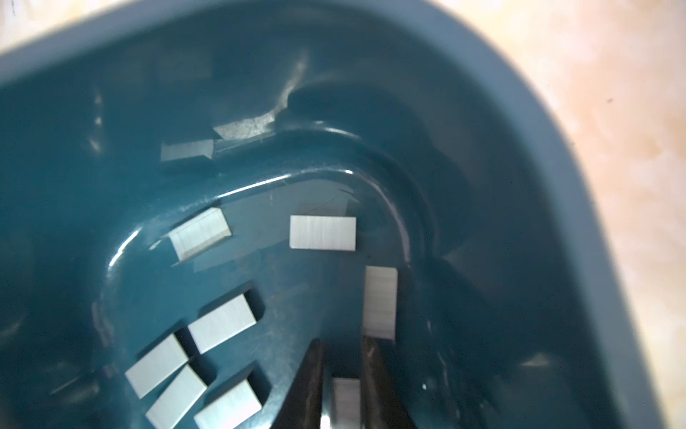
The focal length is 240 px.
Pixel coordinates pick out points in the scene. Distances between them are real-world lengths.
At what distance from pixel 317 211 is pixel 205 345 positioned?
0.224ft

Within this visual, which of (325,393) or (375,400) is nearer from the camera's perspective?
(375,400)

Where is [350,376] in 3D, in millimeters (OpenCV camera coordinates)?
(4, 59, 93)

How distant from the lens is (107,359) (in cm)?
10.0

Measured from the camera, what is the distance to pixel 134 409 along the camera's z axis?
0.334 feet

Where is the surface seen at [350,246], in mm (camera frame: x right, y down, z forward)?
(4, 11, 92)

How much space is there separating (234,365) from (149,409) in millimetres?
40

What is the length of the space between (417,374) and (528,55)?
0.123m

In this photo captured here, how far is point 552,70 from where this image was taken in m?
0.093

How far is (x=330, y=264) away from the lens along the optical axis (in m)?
0.095

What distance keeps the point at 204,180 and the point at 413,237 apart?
82 millimetres

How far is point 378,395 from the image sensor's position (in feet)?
0.212

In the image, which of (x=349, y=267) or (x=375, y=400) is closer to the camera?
(x=375, y=400)

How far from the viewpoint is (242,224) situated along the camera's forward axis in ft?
0.326

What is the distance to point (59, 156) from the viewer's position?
0.190 ft

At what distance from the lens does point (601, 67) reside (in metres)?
0.091

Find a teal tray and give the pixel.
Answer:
(520, 111)
